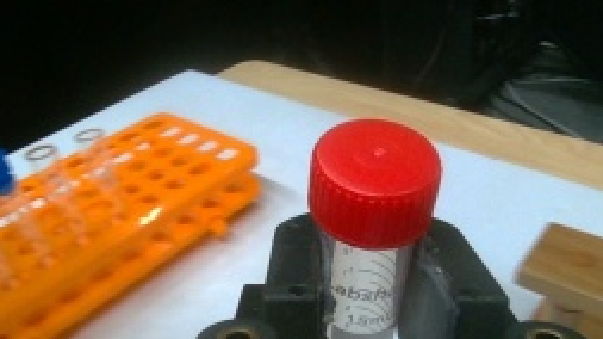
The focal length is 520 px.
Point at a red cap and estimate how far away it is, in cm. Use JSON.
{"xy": [377, 165], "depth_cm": 7.1}
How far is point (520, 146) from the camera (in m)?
0.46
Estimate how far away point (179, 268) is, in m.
0.35
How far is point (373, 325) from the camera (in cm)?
9.1
